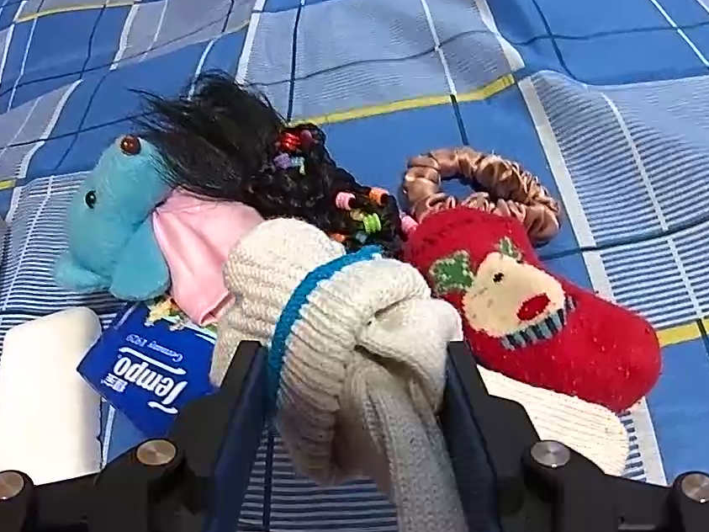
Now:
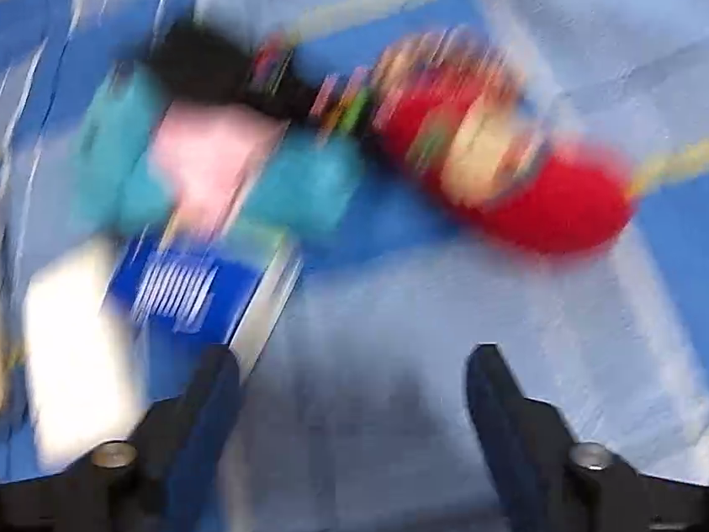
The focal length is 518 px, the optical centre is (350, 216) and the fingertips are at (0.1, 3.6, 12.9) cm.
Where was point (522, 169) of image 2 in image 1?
[547, 312]
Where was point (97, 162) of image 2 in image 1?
[94, 223]
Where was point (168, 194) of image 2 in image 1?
[160, 276]
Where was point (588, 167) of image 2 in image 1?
[614, 315]
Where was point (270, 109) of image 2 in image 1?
[281, 207]
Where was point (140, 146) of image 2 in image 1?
[138, 219]
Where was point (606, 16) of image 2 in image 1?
[657, 145]
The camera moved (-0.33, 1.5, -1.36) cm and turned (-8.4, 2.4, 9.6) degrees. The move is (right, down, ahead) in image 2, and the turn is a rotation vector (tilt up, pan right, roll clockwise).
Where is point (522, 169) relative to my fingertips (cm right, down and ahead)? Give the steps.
Same point in image 1: (547, 312)
Lens distortion: too large to triangulate
Estimated depth ~ 17.3 cm
Right of the camera ~ 6.0 cm
Down from the camera ~ -1.6 cm
From the fingertips = (right, down, depth) - fingertips = (6.0, -1.6, 17.3) - (0.1, 3.6, 12.9) = (5.9, -5.2, 4.4) cm
If I closed now, would that point be between the fingertips? no
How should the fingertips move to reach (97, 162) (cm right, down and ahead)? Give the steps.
Same point in image 1: (94, 223)
Lens distortion: too large to triangulate
Estimated depth ~ 21.5 cm
Right of the camera ~ -11.6 cm
Down from the camera ~ -2.5 cm
From the fingertips = (right, down, depth) - fingertips = (-11.6, -2.5, 21.5) - (0.1, 3.6, 12.9) = (-11.7, -6.1, 8.6) cm
If I closed now, would that point be between the fingertips? no
